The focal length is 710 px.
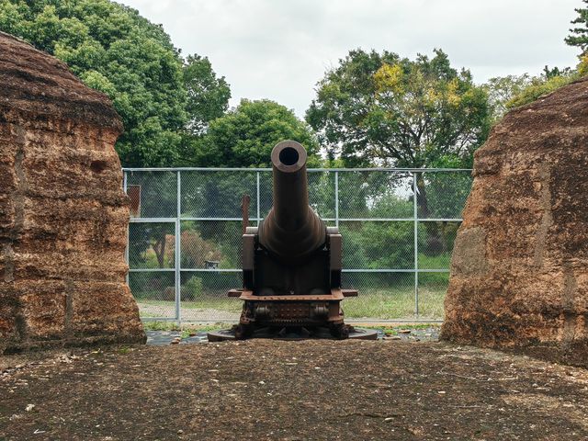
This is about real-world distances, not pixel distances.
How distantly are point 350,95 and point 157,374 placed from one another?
2642cm

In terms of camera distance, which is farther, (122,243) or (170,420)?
(122,243)

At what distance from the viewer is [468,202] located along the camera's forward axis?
6215 mm

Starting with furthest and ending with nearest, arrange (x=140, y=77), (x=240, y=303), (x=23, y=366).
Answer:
(x=140, y=77) → (x=240, y=303) → (x=23, y=366)

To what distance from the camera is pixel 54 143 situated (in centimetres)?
580

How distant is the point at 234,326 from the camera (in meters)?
9.10

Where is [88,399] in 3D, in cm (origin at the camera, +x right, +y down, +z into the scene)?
(-124, 108, 430)

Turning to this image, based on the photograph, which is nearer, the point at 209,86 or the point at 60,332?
the point at 60,332

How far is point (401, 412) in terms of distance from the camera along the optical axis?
4027 millimetres

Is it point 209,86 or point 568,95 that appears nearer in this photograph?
point 568,95

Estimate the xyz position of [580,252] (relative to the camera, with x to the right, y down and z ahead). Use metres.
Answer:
(2.12, 0.23, 5.29)

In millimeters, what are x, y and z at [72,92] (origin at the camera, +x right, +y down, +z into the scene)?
(-1886, -1090, 6070)

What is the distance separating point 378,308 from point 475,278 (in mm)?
6839

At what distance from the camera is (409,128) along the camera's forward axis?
28.6m

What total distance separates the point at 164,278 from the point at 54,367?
7684mm

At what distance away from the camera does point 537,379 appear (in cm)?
475

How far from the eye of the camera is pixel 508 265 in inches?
225

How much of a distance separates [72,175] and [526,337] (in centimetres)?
385

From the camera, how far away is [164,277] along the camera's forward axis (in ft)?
41.8

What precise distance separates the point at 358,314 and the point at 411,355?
7.29m

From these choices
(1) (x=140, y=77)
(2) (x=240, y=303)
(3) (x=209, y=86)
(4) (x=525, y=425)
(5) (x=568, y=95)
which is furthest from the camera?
(3) (x=209, y=86)

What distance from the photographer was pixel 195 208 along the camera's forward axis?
12.8 meters

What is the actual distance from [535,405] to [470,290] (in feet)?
6.09
